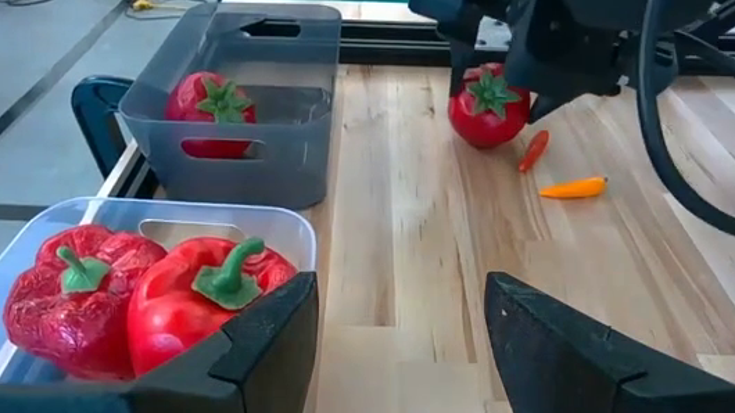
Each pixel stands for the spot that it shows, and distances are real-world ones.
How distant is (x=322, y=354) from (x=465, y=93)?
23.6cm

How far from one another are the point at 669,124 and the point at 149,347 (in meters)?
0.484

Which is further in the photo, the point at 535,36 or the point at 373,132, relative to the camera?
the point at 373,132

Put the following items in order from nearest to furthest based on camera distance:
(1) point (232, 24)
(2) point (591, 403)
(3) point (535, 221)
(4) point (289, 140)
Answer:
(2) point (591, 403)
(4) point (289, 140)
(3) point (535, 221)
(1) point (232, 24)

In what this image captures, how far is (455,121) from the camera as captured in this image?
1.253ft

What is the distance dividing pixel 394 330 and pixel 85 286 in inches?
6.43

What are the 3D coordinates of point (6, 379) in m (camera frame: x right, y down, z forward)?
(-0.177, 0.085, 0.215)

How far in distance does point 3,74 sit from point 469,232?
275.0 cm

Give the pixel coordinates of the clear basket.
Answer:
(283, 227)

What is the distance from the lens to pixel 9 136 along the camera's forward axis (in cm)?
186.0

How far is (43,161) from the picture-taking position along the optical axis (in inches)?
68.83

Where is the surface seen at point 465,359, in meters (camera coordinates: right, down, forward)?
(0.056, 0.088, 0.256)

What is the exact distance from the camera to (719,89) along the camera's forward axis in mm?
490

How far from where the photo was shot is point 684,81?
1.644 feet

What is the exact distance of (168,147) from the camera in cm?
29.5

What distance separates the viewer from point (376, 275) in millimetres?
298

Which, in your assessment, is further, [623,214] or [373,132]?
[373,132]

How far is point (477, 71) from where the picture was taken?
1.220ft
